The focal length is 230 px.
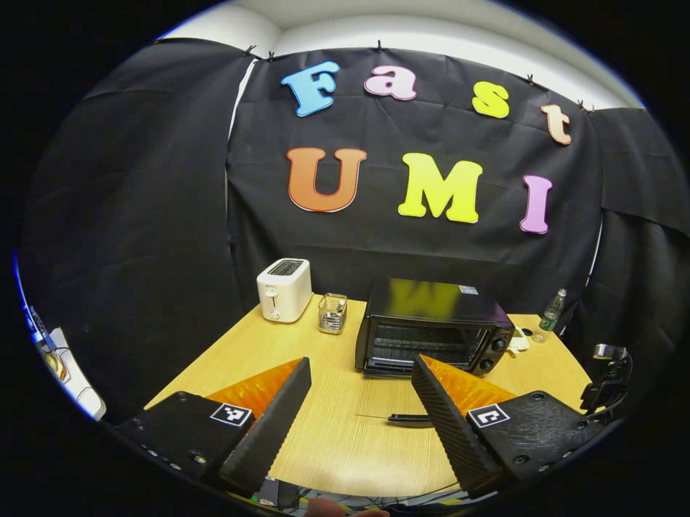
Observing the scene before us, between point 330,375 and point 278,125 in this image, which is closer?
point 330,375

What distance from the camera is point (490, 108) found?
60.3 centimetres

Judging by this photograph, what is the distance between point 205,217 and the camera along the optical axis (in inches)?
28.79

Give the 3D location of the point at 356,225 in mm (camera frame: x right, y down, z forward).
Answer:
(42, -141, 842)

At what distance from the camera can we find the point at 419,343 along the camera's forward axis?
1.625ft

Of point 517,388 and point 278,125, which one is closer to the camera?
point 517,388

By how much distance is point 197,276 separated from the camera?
28.88 inches

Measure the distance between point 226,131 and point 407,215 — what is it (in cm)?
81.7

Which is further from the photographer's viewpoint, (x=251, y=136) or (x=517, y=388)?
(x=251, y=136)

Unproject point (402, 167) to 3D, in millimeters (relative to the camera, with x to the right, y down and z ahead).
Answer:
(201, -380, 763)

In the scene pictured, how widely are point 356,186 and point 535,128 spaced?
2.795ft

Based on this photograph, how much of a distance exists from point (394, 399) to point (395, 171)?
0.801 meters

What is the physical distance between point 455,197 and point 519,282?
498 mm

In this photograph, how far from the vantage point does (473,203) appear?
2.467 ft

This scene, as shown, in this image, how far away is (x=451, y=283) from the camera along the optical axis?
0.831 meters

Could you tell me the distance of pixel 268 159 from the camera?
789 mm

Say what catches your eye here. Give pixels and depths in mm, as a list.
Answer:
- door handle (409,417): 310 mm

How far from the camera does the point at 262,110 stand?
721 millimetres
